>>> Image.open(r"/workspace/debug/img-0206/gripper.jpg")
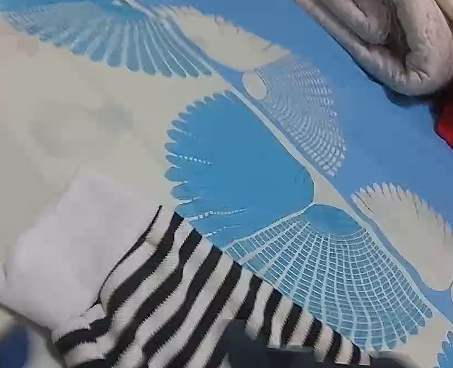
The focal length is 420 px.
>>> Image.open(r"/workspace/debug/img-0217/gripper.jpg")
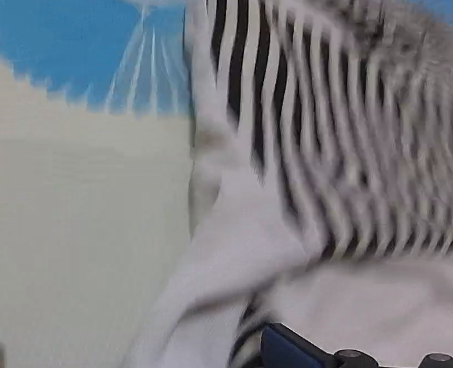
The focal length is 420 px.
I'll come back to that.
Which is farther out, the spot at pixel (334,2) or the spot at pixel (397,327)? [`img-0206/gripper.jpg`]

The spot at pixel (334,2)

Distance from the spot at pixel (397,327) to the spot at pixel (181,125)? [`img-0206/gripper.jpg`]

Around 24.4 cm

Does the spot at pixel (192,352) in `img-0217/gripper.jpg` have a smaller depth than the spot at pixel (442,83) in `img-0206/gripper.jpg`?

Yes

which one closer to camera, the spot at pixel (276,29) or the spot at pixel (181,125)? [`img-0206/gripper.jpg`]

The spot at pixel (181,125)

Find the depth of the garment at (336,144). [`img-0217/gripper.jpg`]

Around 26.9 cm

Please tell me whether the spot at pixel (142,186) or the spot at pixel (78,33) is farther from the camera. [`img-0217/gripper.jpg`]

The spot at pixel (78,33)

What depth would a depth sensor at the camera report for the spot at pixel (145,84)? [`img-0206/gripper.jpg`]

Around 36.9 cm

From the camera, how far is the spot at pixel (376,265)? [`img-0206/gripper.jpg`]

Around 34.2 cm

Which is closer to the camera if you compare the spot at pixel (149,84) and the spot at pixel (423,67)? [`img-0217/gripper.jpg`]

The spot at pixel (149,84)

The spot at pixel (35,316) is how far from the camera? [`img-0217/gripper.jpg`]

Around 16.6 cm

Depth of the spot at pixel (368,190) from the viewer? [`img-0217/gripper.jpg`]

Around 25.4 cm

